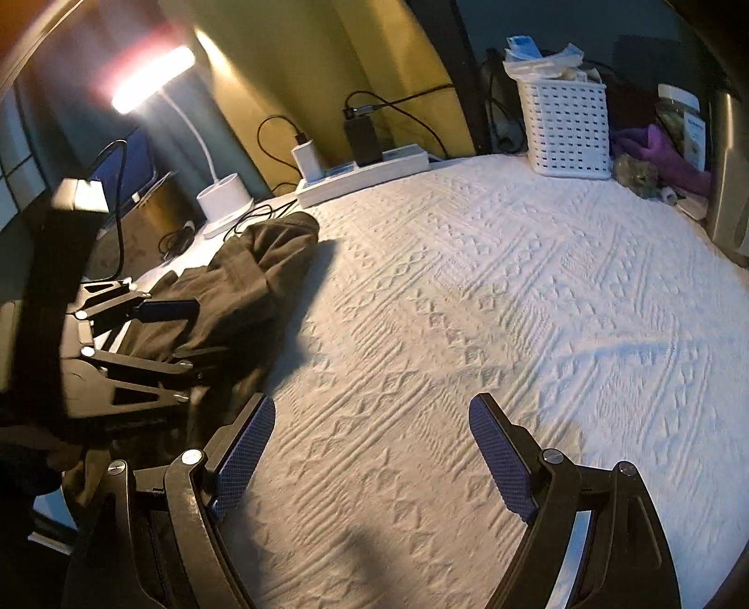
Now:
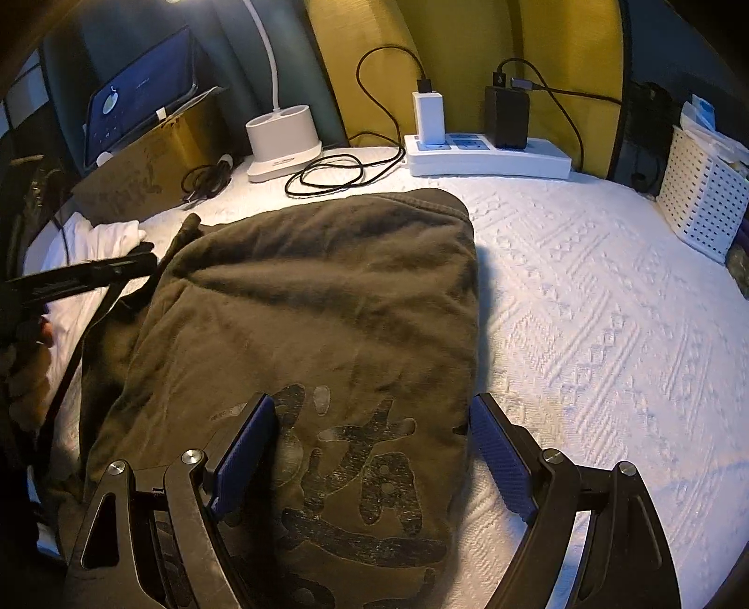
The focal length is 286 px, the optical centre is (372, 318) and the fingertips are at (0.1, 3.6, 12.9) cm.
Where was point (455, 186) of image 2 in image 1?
[328, 207]
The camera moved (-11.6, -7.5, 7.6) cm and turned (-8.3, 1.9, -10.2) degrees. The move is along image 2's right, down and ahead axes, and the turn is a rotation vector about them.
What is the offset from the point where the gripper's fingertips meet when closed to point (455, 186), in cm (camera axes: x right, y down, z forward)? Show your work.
Same point in image 1: (328, 207)
Lens distortion: too large to triangulate
Depth ≈ 24.5 cm
Right of the camera ≈ 8.0 cm
Down from the camera ≈ -12.6 cm
From the fingertips = (right, down, depth) − fingertips = (8.0, -12.6, 24.5) − (0.1, 3.6, 12.9) = (7.9, -16.2, 11.6) cm
Would the fingertips close on that exact spot? no
